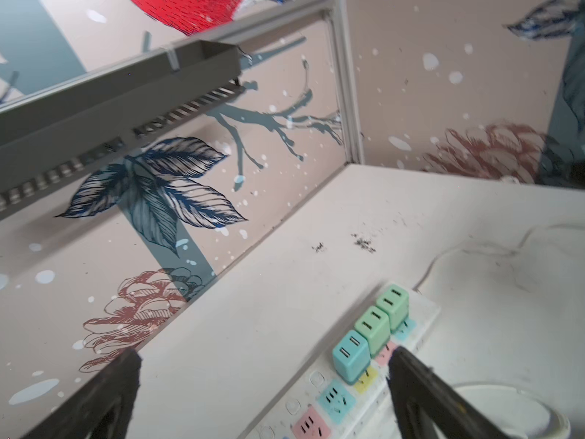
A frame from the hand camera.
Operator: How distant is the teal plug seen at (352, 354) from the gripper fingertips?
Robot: Approx. 9.4 inches
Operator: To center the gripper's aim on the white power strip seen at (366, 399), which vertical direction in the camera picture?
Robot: Down
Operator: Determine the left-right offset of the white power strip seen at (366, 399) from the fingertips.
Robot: Right: 4.8 inches
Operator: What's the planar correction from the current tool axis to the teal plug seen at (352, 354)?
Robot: Right: 4.1 inches / down: 6.8 inches
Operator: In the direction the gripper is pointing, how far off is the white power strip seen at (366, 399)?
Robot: Approx. 4.1 inches
